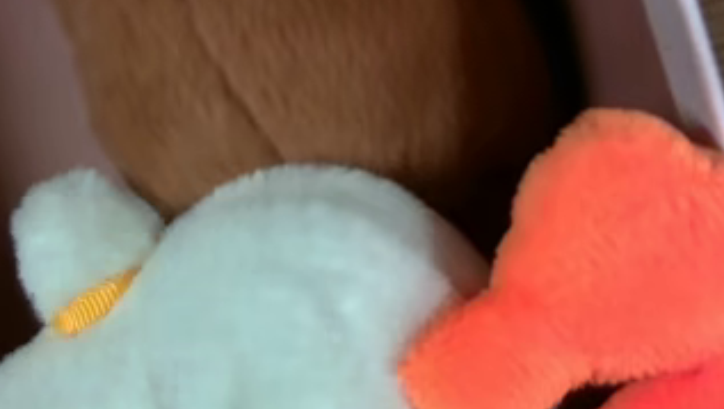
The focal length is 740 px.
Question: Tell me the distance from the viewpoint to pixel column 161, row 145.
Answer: 11.1 cm.

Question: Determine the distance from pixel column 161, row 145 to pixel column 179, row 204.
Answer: 0.9 cm.

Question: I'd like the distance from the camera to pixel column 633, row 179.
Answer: 8.6 cm.

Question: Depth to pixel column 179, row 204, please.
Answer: 11.1 cm.

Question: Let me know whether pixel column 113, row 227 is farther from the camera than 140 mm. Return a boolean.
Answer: False

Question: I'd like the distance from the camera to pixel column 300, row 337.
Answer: 8.7 cm.

